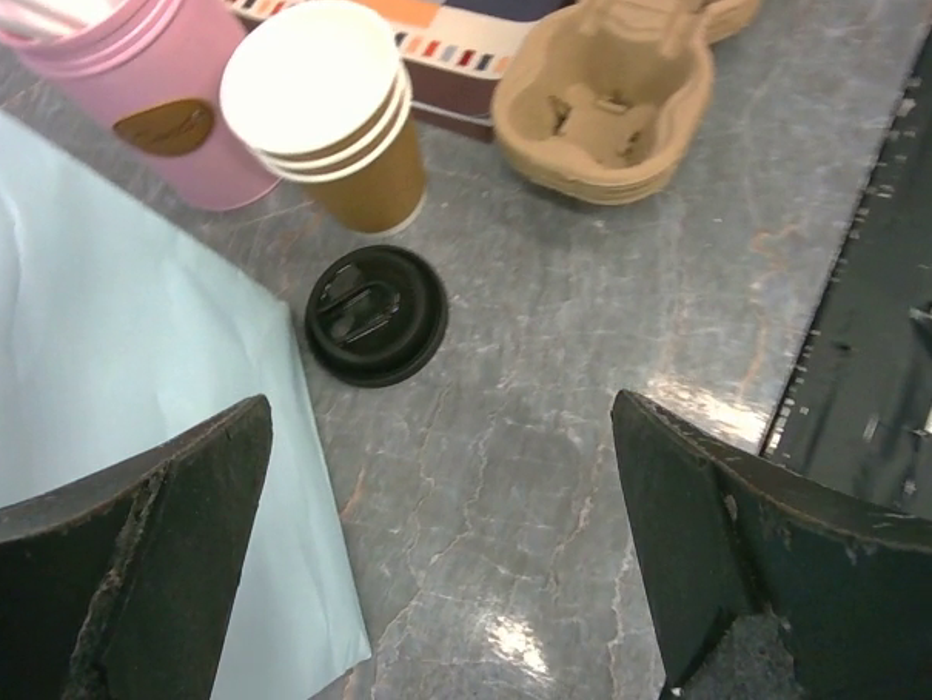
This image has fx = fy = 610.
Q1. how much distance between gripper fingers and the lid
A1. Estimated at 20.8 centimetres.

